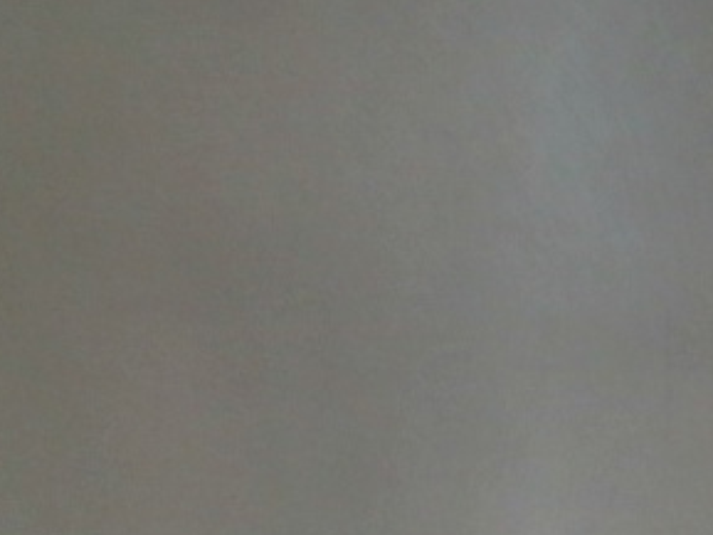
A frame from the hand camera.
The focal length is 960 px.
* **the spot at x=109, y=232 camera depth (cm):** 46.1
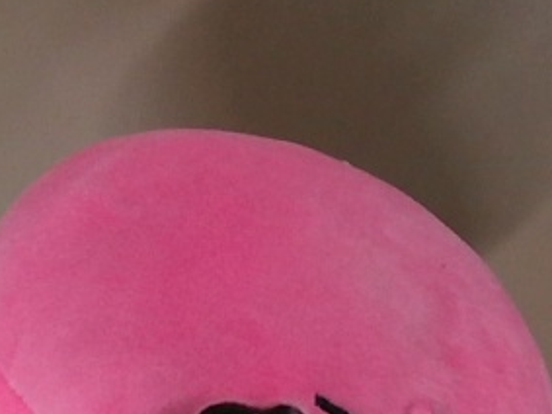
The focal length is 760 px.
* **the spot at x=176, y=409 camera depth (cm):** 15.2
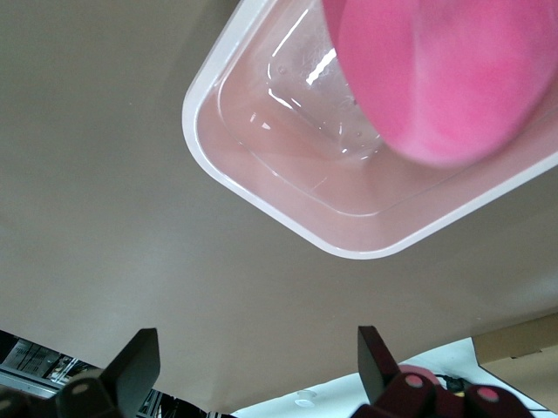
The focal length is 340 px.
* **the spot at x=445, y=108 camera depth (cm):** 25.7
